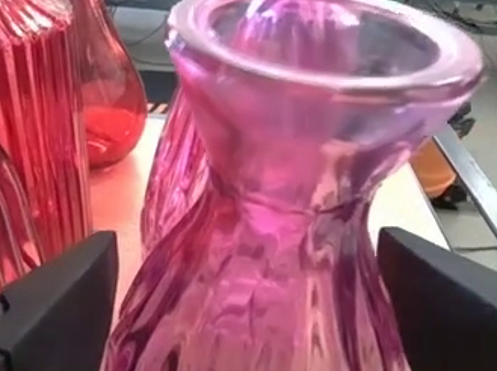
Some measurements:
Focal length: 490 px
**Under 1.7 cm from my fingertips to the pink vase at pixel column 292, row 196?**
no

